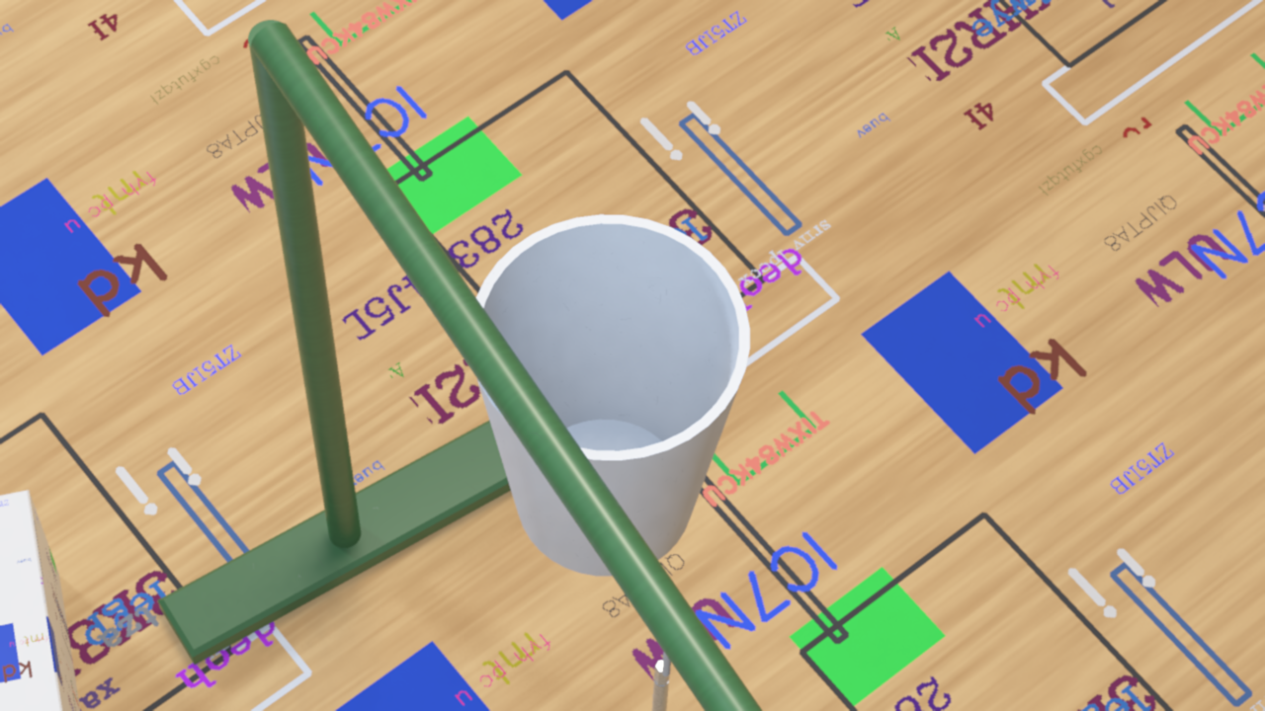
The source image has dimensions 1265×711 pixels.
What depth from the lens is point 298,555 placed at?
1231 millimetres

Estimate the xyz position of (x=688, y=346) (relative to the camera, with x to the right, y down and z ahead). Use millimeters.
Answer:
(18, -3, 933)

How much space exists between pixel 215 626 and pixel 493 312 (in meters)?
0.364

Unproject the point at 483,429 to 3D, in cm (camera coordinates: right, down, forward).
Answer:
(-6.3, 3.1, 126.0)

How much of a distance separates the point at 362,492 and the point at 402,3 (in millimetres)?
258

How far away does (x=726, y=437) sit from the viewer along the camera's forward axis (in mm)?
1274

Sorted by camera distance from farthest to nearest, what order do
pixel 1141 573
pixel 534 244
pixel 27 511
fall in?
1. pixel 1141 573
2. pixel 27 511
3. pixel 534 244

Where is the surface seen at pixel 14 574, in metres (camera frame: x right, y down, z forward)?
(-0.239, 0.085, 1.148)

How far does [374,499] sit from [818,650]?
19.6 cm

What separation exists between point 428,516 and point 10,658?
0.193 metres

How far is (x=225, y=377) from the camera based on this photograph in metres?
1.283

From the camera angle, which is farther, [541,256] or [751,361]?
[751,361]

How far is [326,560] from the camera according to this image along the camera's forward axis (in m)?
1.230

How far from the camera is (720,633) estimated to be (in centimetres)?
123.1

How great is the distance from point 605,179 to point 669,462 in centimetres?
47.2

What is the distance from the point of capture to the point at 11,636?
3.726 ft

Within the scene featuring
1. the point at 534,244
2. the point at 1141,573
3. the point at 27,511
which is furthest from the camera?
the point at 1141,573

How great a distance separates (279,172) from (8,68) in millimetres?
423

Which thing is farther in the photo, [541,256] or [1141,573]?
[1141,573]

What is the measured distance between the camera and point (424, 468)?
4.104 ft

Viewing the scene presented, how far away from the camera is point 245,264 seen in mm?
1310

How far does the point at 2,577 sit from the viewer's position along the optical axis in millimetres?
1147
